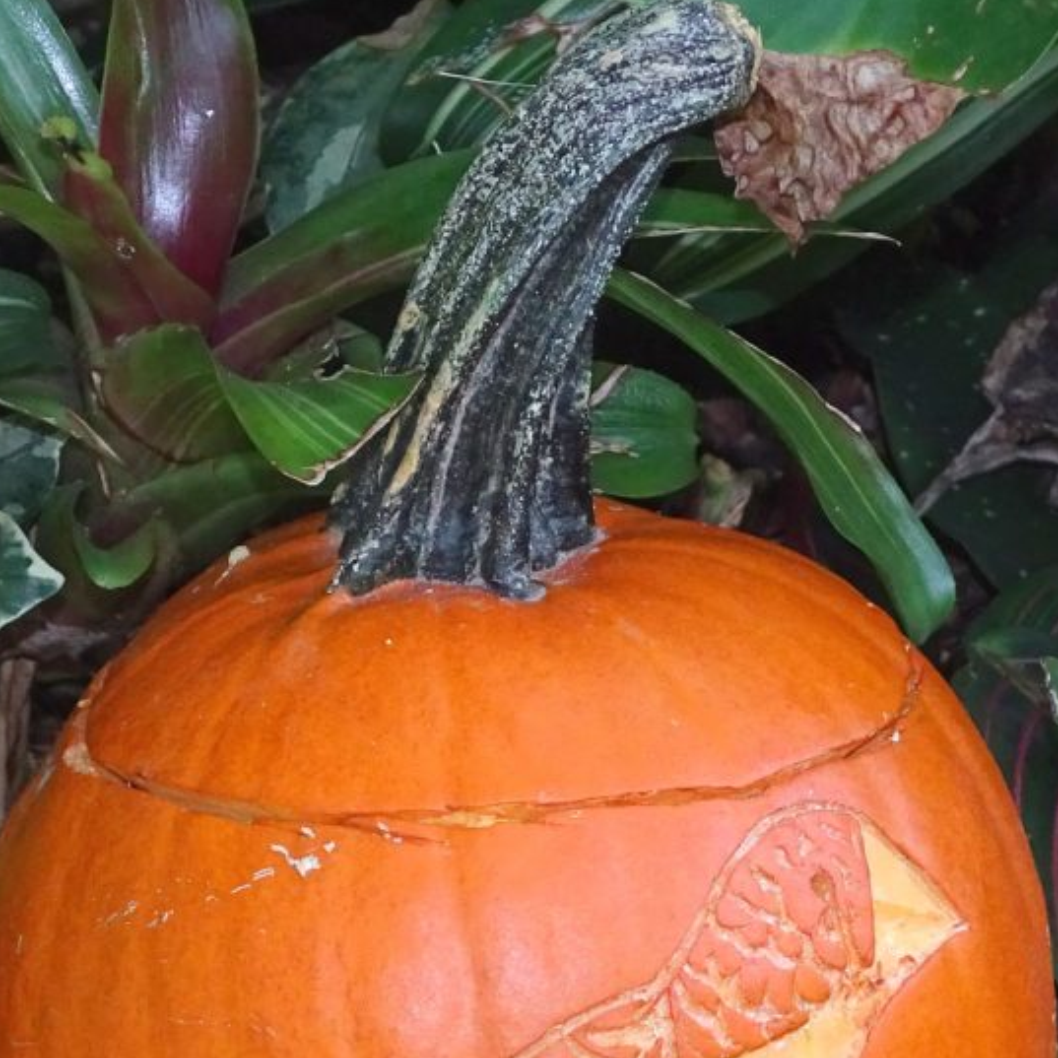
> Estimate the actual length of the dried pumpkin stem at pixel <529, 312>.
14.8 centimetres
